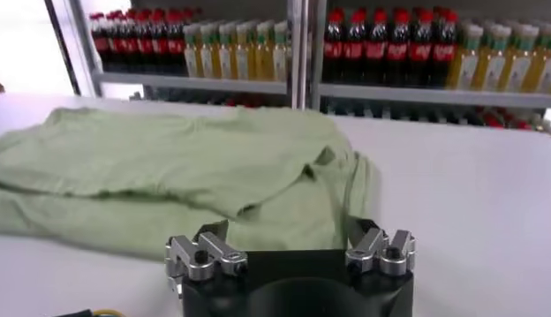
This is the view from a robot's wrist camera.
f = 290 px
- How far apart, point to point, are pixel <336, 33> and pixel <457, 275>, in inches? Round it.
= 36
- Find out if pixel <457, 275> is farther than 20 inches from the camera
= no
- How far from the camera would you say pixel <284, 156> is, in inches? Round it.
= 15
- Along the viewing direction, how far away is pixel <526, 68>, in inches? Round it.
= 35
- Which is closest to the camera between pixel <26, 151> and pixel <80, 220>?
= pixel <80, 220>
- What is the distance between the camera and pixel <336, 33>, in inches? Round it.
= 39
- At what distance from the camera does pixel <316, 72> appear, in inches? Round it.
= 41
